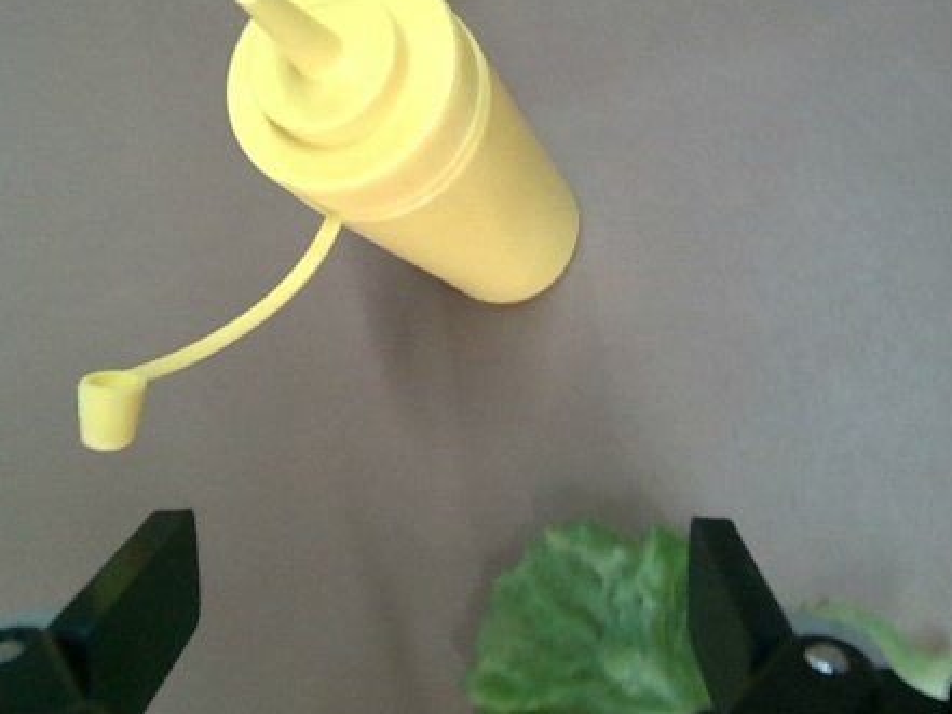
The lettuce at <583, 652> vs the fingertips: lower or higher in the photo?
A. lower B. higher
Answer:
A
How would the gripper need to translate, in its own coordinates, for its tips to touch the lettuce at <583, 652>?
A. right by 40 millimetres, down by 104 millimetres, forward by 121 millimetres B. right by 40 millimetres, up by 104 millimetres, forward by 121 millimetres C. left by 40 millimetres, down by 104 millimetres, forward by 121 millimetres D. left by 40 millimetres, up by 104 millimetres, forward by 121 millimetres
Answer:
A
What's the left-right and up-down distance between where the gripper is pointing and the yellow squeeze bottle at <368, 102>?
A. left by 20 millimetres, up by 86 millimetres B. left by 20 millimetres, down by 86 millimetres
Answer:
A
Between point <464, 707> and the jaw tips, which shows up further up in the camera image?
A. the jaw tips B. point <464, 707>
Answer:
A
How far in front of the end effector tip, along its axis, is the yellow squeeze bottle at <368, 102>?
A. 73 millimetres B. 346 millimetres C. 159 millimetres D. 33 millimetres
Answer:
D
